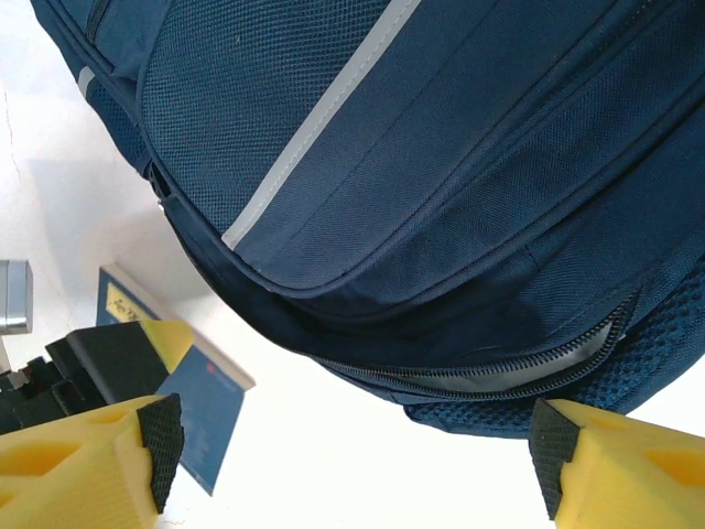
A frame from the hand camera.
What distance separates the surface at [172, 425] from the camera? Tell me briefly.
It's roughly 3.6 inches from the lens.
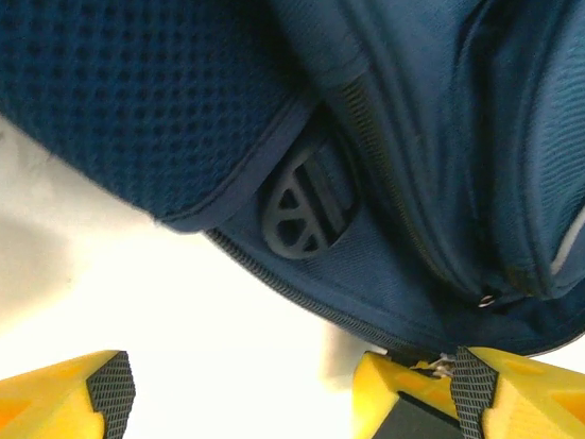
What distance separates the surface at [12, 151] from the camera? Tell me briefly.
It's roughly 3.6 inches from the lens.
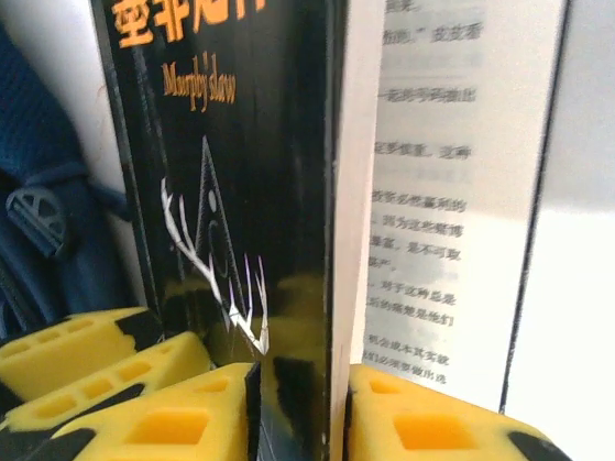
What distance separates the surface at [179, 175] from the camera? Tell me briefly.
It's roughly 4.1 inches from the lens.
